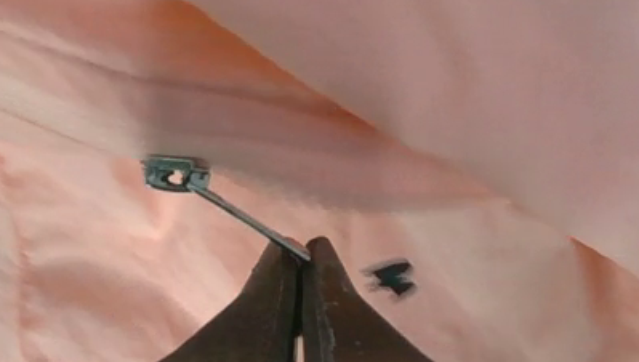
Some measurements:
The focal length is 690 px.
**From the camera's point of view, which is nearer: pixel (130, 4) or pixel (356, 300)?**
Pixel (356, 300)

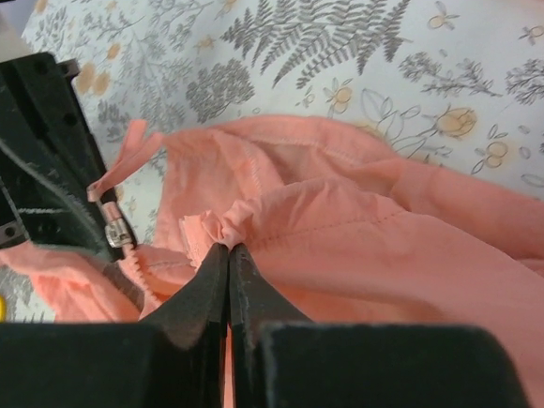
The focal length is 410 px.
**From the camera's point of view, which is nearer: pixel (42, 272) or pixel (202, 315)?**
Pixel (202, 315)

